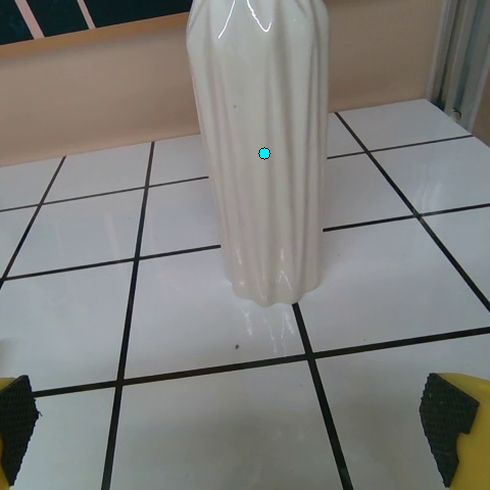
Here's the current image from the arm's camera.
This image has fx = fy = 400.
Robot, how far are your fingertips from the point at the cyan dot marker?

about 11.1 cm

